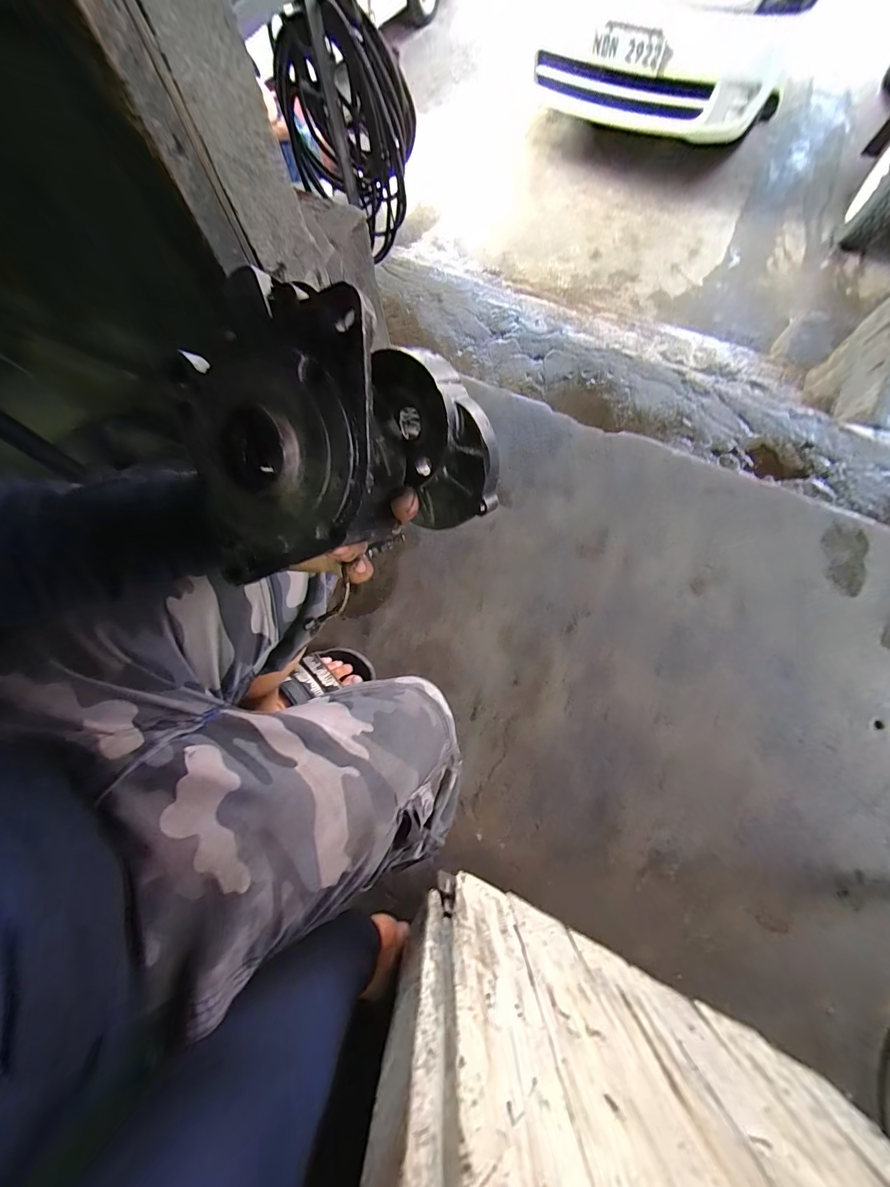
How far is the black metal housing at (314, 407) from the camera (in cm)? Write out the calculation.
Opposite edges: (248, 266), (326, 554)
Actual size ≈ 17.0 cm
Apparent size = sqrt((326 - 248)^2 + (554 - 266)^2) = 298 px
Focal length ≈ 390 px
Depth = focal length * actual size / apparent size = 390 * 17.0 / 298 = 22.2 cm
